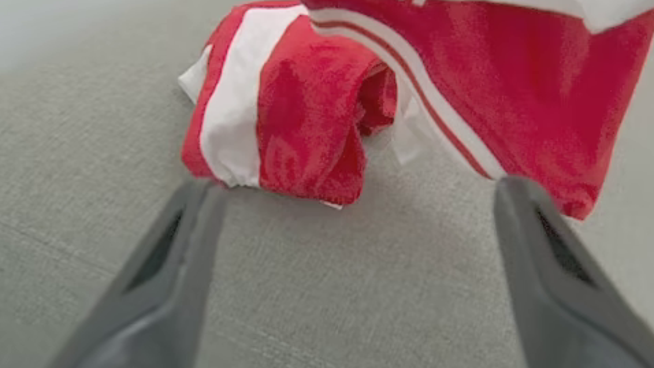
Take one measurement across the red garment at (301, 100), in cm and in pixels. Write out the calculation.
Physical size ≈ 15.0 cm
Edges: (184, 78), (392, 117)
Size in pixels = √((392 - 184)² + (117 - 78)²) = 212 px
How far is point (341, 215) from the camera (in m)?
0.399
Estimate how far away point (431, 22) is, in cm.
27.3
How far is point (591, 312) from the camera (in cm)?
7.7
